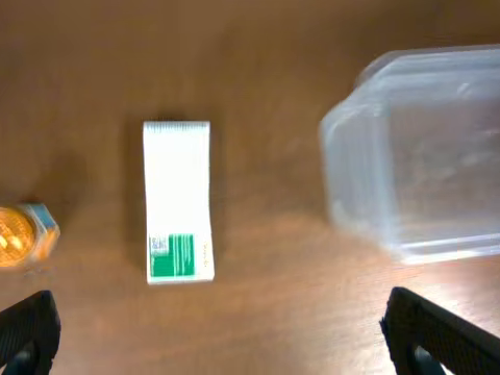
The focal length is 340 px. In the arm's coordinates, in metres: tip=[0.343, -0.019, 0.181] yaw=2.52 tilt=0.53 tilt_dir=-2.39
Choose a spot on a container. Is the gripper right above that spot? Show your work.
Container: at (440, 163)
Spot straight below the gripper: (198, 246)
Error right in the picture ~ 0.228 m
Error up in the picture ~ 0.073 m
Picture right, in the arm's axes = (cos(yaw), sin(yaw)) = (cos(2.52), sin(2.52)) = (-0.813, 0.582)
Picture up, in the arm's axes = (-sin(yaw), cos(yaw)) = (-0.582, -0.813)
Move = error right * picture right + error up * picture up = 0.228 * (-0.813, 0.582) + 0.073 * (-0.582, -0.813) = (-0.228, 0.073) m
New position = tip + move = (0.343, -0.019) + (-0.228, 0.073) = (0.115, 0.054) m
Distance to move = sqrt((-0.228)**2 + 0.073**2) = 0.239 m
Lined up (within 0.02 m)? 0.239 >= 0.02, so no
